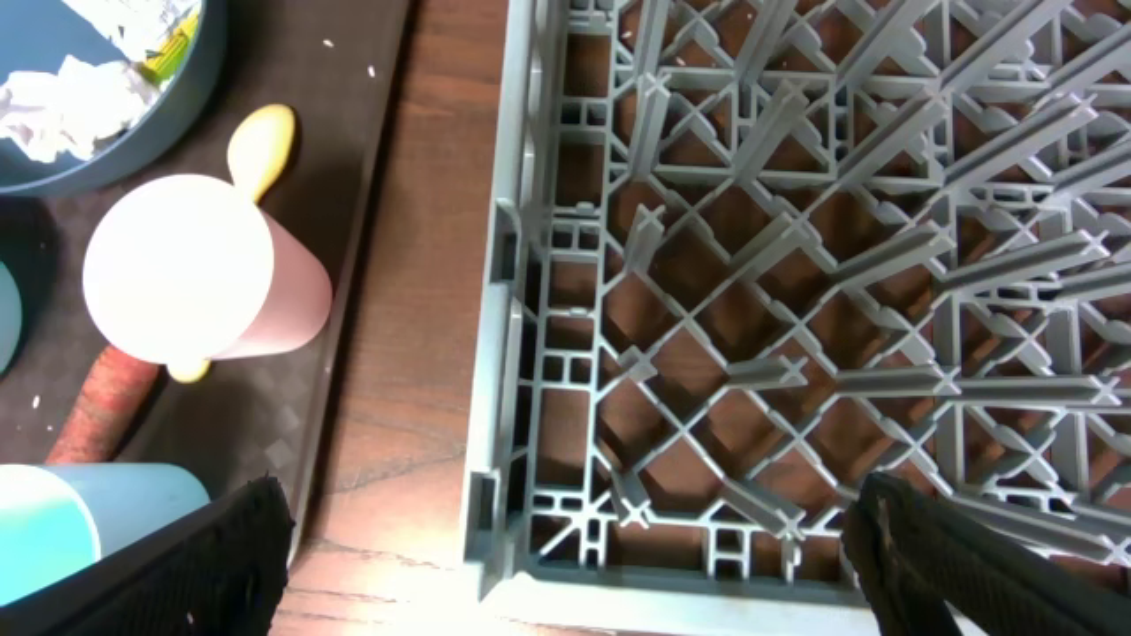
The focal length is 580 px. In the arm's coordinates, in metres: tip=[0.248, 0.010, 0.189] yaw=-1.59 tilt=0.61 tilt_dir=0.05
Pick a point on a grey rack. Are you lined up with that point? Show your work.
Grey rack: at (995, 147)
Where the gripper would land if lowered straight down: (578, 455)
Offset right in the picture ≈ 0.186 m
Offset up in the picture ≈ 0.138 m
Picture right, in the arm's axes = (cos(yaw), sin(yaw)) = (cos(-1.59), sin(-1.59)) = (-0.019, -1.000)
Picture up, in the arm's axes = (-sin(yaw), cos(yaw)) = (1.000, -0.019)
Move = offset right · picture right + offset up · picture up = 0.186 · (-0.019, -1.000) + 0.138 · (1.000, -0.019) = (0.134, -0.189) m
New position = tip + move = (0.248, 0.010) + (0.134, -0.189) = (0.382, -0.179) m
Distance to move = √(0.134² + (-0.189)²) = 0.232 m
Lined up (within 0.02 m)? 0.232 ≥ 0.02, so no
